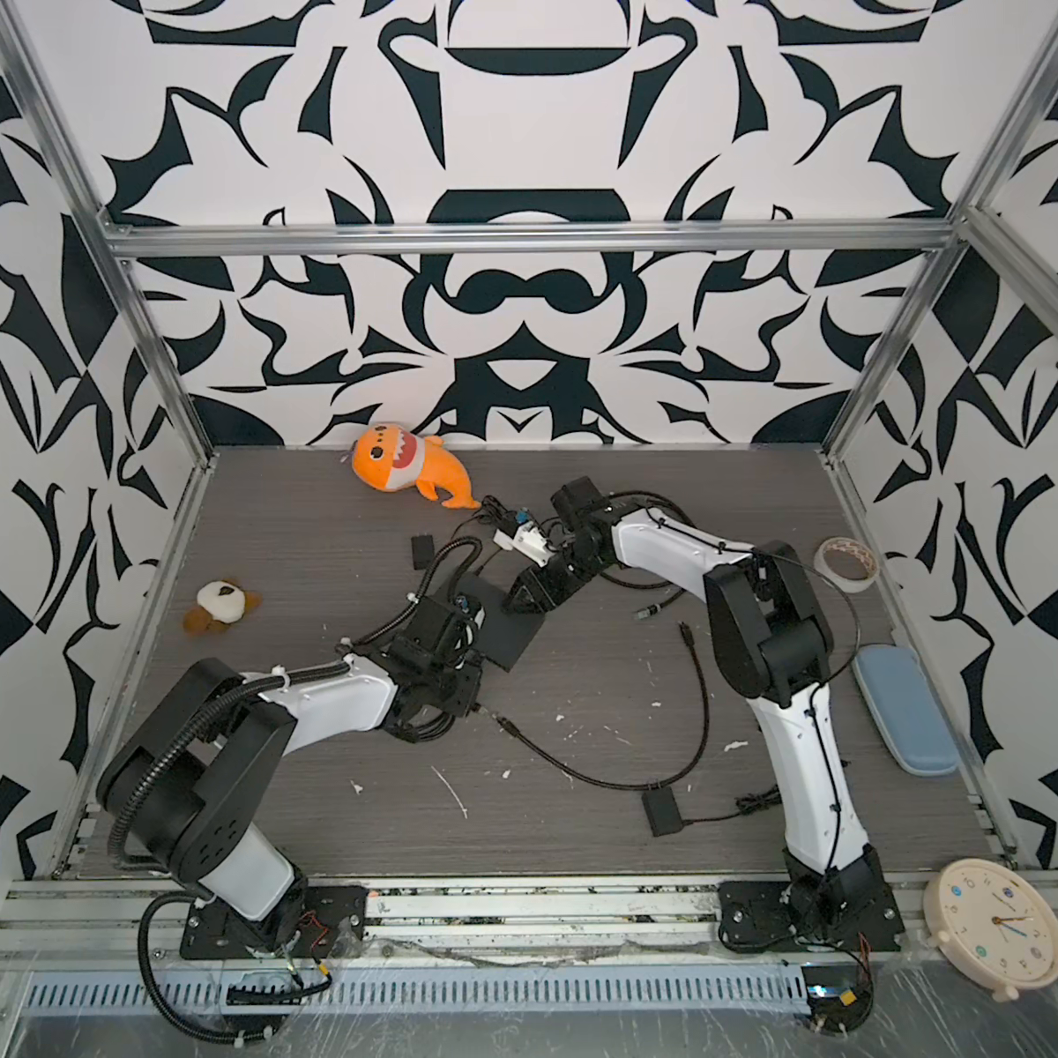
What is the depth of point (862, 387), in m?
1.168
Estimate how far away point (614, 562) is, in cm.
80.9
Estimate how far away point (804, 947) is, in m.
0.736
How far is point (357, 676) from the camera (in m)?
0.625
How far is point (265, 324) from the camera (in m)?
1.081
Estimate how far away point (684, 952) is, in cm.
73.4
